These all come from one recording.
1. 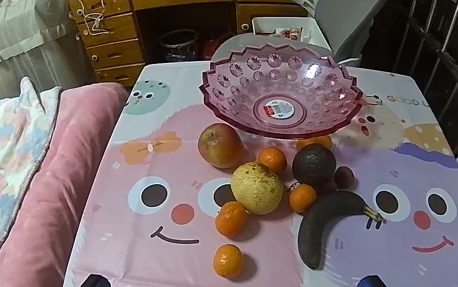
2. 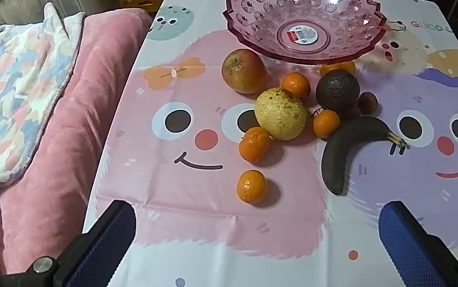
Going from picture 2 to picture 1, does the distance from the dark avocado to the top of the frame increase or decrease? increase
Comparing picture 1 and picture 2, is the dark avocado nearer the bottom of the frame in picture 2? no
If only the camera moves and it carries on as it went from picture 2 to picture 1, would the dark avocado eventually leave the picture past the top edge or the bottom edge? the bottom edge
